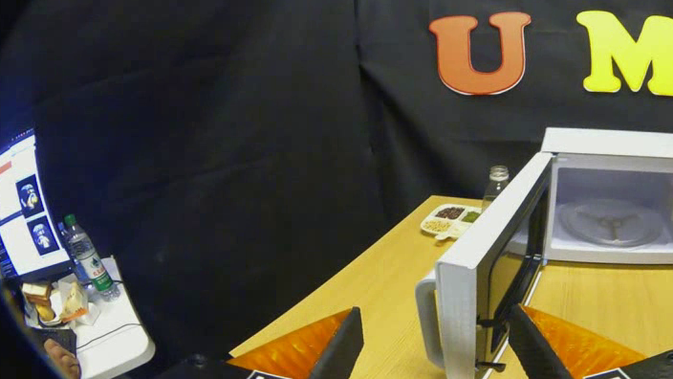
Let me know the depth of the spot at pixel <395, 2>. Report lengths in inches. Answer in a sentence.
From the lens, the spot at pixel <395, 2> is about 31.5 inches away.

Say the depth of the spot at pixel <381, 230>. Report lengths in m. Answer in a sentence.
In this image, the depth of the spot at pixel <381, 230> is roughly 1.032 meters.

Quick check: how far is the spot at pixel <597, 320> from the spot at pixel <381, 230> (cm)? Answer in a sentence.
The straight-line distance between the spot at pixel <597, 320> and the spot at pixel <381, 230> is 78.4 centimeters.

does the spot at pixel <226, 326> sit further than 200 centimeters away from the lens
no

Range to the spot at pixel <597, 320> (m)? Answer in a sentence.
Relative to the camera, the spot at pixel <597, 320> sits at a depth of 0.274 meters.

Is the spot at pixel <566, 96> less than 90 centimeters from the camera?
yes

